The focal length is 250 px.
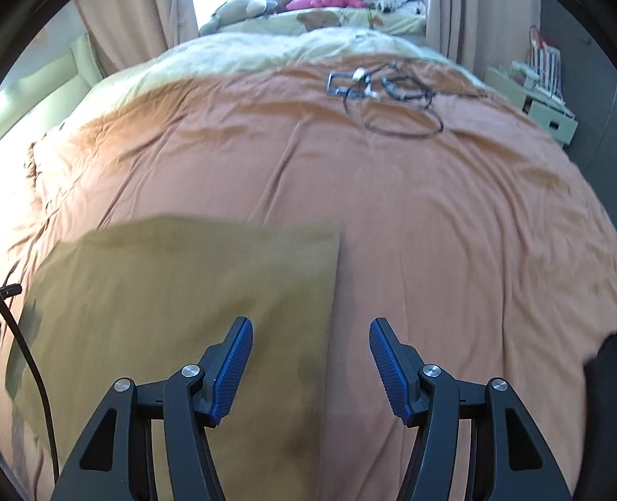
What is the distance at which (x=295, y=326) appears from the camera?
17.6cm

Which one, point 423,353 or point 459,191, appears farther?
point 459,191

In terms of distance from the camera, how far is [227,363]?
0.083m

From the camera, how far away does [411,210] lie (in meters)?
0.255

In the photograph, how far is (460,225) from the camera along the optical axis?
0.757 feet

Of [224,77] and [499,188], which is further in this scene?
[224,77]

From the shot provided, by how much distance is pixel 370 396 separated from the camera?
0.147 metres

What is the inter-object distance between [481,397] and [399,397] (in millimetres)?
31

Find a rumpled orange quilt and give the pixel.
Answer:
(415, 237)

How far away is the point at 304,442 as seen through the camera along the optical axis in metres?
0.128

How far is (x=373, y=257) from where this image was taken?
0.222 metres

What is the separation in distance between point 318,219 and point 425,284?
0.412ft

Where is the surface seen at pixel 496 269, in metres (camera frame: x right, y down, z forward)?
(0.175, 0.016, 0.191)

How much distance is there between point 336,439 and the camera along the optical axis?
5.16 inches

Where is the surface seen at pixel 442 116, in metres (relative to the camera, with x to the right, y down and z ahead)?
(0.241, -0.245, 0.368)

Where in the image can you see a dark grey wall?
[597, 55]

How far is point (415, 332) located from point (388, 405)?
58mm

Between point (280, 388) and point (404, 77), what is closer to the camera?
point (280, 388)
